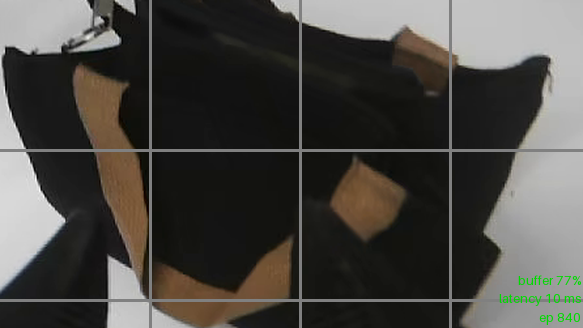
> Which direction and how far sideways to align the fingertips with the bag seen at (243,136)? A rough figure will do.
right: 23 mm
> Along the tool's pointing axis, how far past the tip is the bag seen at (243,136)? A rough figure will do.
approximately 164 mm
